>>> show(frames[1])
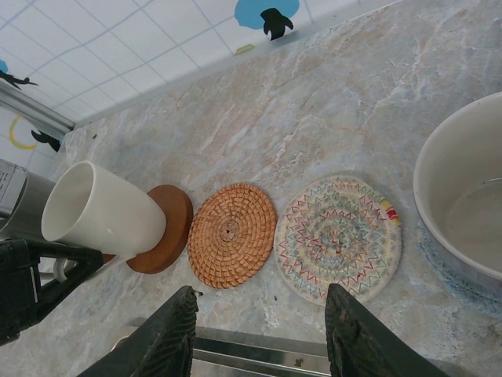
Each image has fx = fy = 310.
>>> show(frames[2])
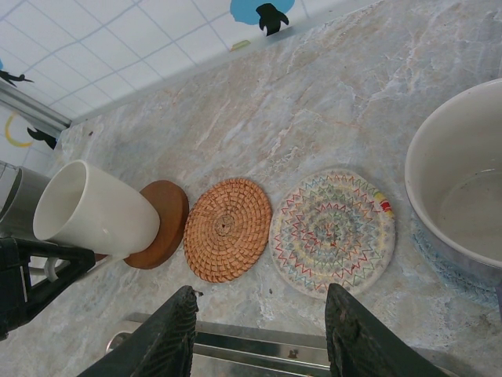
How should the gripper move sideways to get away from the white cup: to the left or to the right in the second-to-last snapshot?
right
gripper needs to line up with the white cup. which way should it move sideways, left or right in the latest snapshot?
left
